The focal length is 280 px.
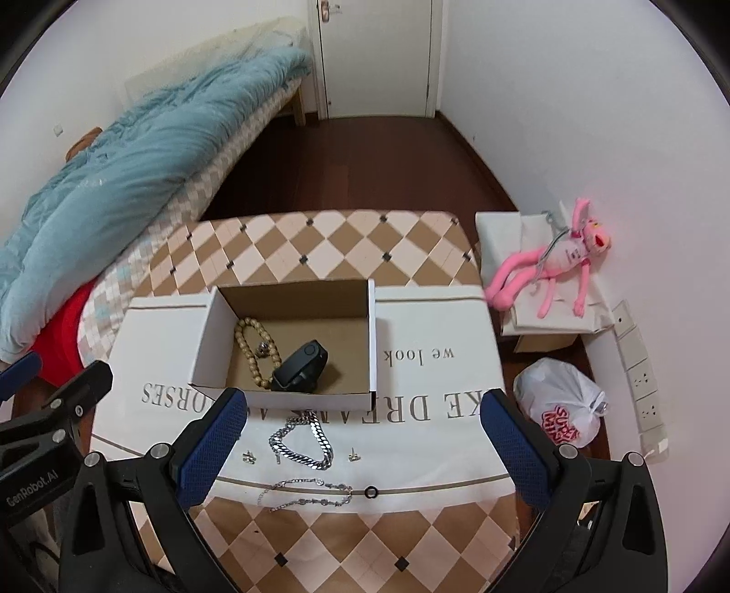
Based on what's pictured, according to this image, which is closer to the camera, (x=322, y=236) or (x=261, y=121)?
(x=322, y=236)

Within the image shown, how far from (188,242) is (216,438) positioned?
1.574 feet

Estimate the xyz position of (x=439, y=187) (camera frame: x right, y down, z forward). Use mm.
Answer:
(372, -596, 1246)

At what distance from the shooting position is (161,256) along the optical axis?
424 millimetres

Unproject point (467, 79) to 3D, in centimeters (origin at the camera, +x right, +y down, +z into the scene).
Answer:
(61.8, -135.6, 115.2)

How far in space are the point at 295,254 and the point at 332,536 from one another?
366mm

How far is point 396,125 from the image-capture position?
170.9cm

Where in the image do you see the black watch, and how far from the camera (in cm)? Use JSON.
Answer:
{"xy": [301, 367], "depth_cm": 25.2}

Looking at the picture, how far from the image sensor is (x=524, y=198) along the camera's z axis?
3.118 feet

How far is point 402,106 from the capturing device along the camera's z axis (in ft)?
5.823

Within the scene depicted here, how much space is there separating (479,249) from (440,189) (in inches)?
22.55

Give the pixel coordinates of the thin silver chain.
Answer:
[306,493]

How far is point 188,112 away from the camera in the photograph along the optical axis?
509 mm

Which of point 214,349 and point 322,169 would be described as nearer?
point 214,349

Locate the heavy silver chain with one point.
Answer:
(304,440)

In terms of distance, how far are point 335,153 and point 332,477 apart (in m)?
1.635

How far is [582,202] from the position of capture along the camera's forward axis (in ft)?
1.890

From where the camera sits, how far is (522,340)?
25.42 inches

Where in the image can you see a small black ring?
(371, 491)

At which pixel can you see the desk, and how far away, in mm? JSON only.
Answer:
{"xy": [347, 237], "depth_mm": 417}

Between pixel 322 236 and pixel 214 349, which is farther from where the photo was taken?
pixel 322 236

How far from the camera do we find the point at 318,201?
119.5 centimetres

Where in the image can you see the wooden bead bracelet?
[253, 351]
